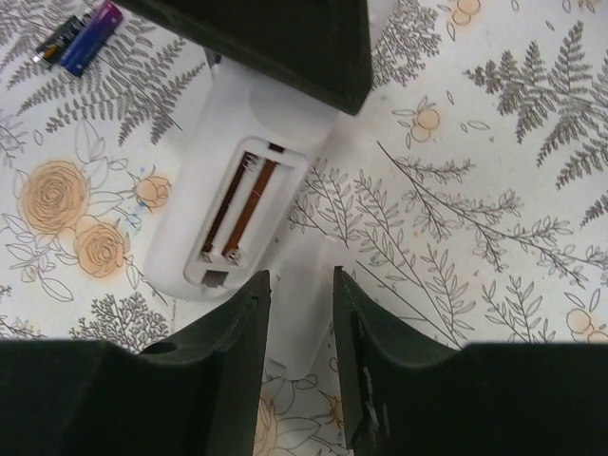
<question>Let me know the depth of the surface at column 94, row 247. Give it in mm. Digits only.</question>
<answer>186</answer>
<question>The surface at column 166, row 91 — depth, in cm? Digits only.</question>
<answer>19.2</answer>
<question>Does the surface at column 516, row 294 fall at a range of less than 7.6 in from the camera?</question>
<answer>yes</answer>
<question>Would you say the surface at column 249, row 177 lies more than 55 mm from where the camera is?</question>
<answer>yes</answer>
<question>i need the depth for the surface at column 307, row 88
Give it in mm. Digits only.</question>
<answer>106</answer>
